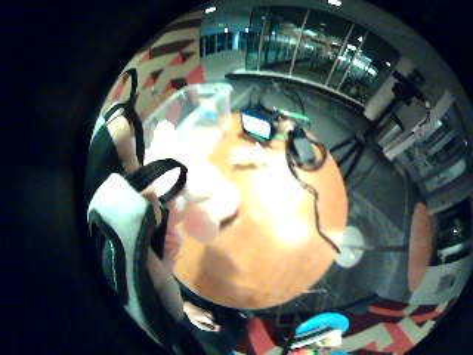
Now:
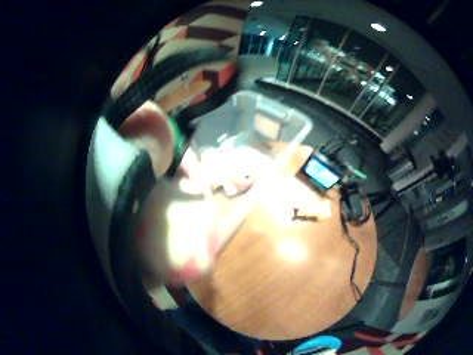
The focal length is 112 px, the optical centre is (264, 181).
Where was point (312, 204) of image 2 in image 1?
[252, 157]
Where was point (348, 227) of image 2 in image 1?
[297, 171]
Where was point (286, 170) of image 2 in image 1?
[232, 137]
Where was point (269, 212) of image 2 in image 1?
[215, 169]
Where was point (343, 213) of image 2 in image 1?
[290, 159]
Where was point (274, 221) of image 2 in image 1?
[218, 175]
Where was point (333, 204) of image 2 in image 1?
[276, 156]
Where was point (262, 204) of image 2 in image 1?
[210, 165]
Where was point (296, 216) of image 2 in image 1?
[238, 169]
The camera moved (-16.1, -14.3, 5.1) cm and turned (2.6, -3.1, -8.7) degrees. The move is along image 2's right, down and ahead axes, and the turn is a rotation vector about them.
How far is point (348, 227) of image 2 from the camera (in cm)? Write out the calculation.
Match in image 1: (297, 171)
Lens distortion: too large to triangulate
Depth by eye ≈ 30.7 cm
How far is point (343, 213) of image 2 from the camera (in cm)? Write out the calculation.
Match in image 1: (290, 159)
Lens distortion: too large to triangulate
Depth by eye ≈ 32.4 cm
